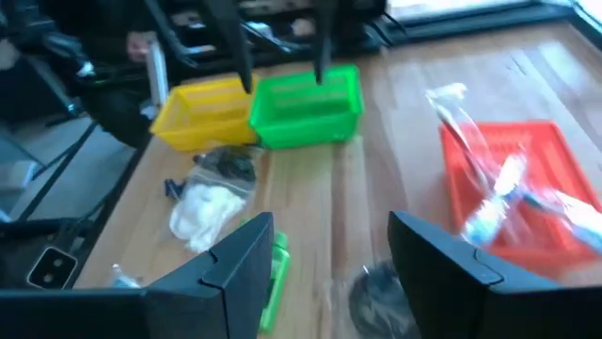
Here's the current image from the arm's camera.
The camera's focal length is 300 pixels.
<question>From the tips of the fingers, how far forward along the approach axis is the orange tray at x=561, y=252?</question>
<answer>9.8 cm.</answer>
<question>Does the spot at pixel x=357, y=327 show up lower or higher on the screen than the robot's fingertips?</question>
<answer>In the shot, the spot at pixel x=357, y=327 appears lower than the robot's fingertips.</answer>
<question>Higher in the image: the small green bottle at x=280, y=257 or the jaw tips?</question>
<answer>In the image, the jaw tips appear higher than the small green bottle at x=280, y=257.</answer>
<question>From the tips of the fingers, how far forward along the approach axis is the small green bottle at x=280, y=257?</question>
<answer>16.7 cm.</answer>
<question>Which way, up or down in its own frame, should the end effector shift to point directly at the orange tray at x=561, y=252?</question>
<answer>It's down in the gripper's frame.</answer>
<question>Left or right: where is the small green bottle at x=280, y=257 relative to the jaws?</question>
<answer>The answer is left.</answer>
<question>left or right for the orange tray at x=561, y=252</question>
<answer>My answer: right.</answer>
